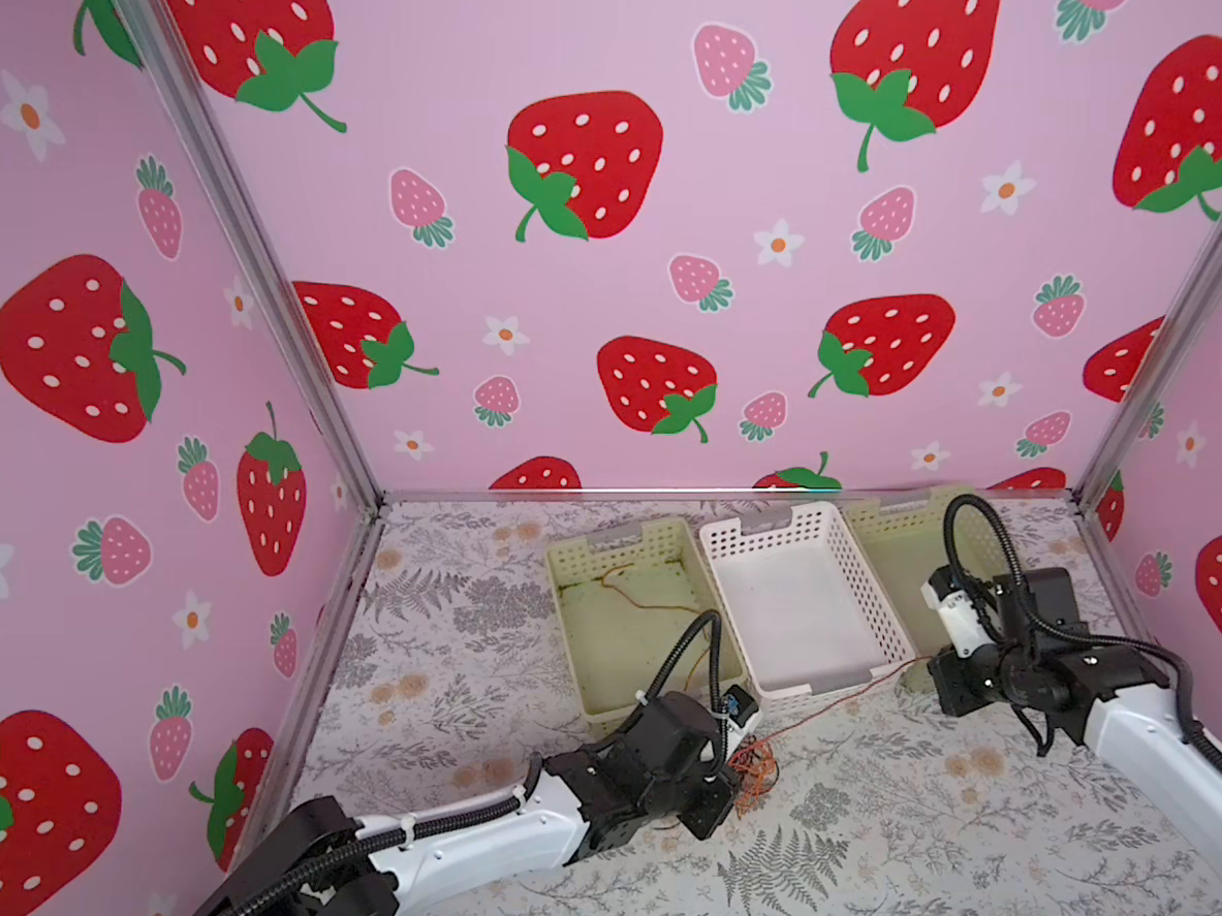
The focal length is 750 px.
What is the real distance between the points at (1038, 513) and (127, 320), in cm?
122.6
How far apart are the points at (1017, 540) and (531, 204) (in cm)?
85.5
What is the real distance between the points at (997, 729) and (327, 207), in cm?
106.4
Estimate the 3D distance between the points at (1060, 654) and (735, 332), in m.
0.62
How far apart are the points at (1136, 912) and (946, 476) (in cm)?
68.0
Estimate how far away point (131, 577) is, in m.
0.74
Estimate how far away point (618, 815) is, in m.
0.62
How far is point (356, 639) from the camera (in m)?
1.06
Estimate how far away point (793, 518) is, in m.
1.12
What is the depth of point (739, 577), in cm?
112.4
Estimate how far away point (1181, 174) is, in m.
0.89
